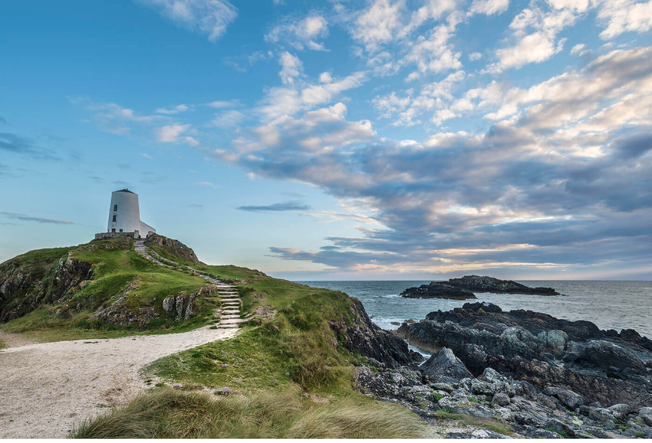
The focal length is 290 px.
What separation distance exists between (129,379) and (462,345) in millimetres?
24754

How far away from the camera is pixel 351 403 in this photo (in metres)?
10.6

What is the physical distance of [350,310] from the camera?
23.8 m

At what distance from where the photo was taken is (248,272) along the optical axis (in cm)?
3950

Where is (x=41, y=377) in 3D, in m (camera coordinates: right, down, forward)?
(-10.34, 5.65, 10.48)

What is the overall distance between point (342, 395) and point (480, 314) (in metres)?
40.2

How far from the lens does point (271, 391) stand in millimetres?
10828

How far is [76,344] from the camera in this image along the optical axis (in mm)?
15445

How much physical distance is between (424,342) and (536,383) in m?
12.4

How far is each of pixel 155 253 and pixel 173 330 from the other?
26951 millimetres

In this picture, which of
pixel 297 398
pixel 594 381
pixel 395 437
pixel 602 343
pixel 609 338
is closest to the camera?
pixel 395 437

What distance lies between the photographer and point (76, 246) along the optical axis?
40.8m

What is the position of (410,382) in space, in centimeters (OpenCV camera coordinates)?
(463, 876, 1568)

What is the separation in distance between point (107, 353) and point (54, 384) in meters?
4.18

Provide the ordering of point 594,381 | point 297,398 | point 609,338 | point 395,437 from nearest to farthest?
point 395,437 → point 297,398 → point 594,381 → point 609,338

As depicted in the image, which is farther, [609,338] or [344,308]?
[609,338]

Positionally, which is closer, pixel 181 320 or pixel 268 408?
pixel 268 408

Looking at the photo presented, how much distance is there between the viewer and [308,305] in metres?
22.0

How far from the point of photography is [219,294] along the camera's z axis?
24797 millimetres

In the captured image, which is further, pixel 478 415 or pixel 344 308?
pixel 344 308

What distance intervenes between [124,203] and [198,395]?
58.6m

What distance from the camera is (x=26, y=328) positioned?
2014cm

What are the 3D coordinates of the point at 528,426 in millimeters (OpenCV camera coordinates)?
(7736, 7825, 11008)
